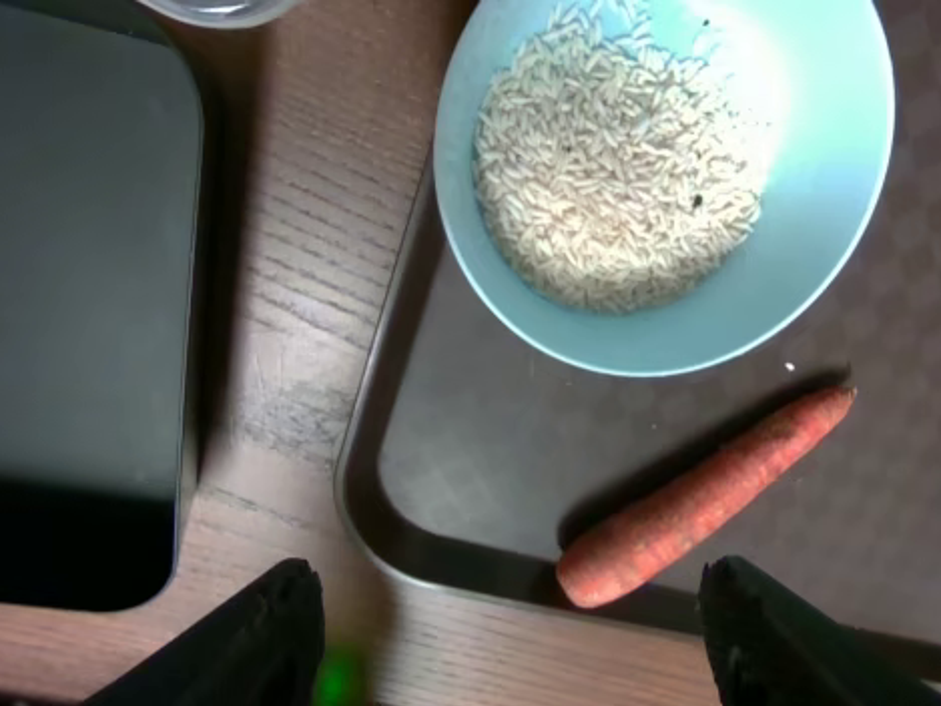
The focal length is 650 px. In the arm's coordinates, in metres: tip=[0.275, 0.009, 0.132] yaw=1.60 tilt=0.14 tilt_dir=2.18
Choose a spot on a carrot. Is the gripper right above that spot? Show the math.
Carrot: at (637, 542)
Spot straight below the gripper: (458, 307)
Offset right in the image ≈ 0.064 m
Offset up in the image ≈ -0.085 m
Image right, in the arm's axes = (cos(yaw), sin(yaw)) = (cos(1.60), sin(1.60)) = (-0.029, 1.000)
Image up, in the arm's axes = (-sin(yaw), cos(yaw)) = (-1.000, -0.029)
Move = offset right * image right + offset up * image up = 0.064 * (-0.029, 1.000) + (-0.085) * (-1.000, -0.029) = (0.083, 0.066) m
Goal = tip + move = (0.275, 0.009) + (0.083, 0.066) = (0.358, 0.075) m
Distance to move = sqrt(0.083^2 + 0.066^2) = 0.106 m
Lined up (within 0.02 m)? 0.106 >= 0.02, so no
